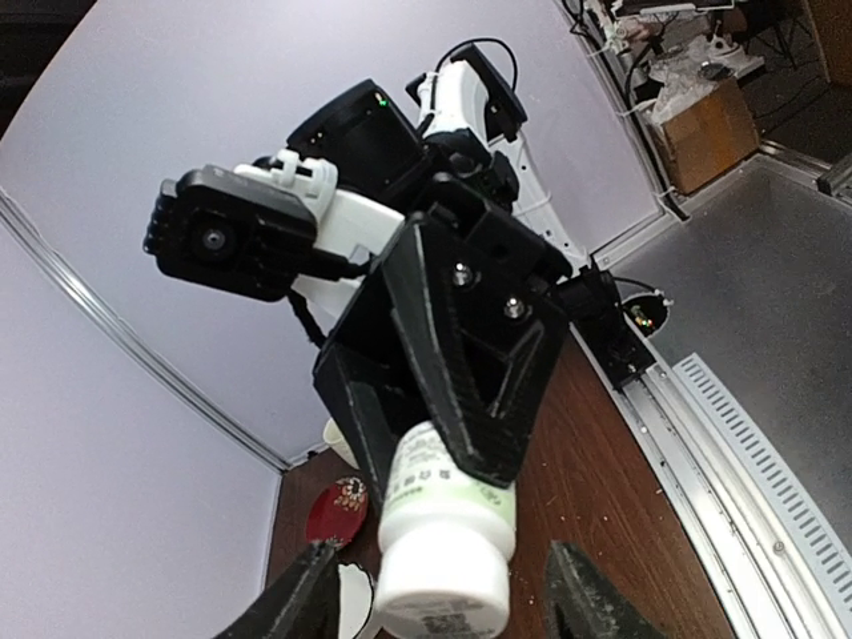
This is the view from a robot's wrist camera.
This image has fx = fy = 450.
how far should the hand go to the side and up or down to be in front of the white bottle @ (447,525)
Use mm. Format: JSON Use signs: + is right and down.

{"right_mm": 1, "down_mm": -20}

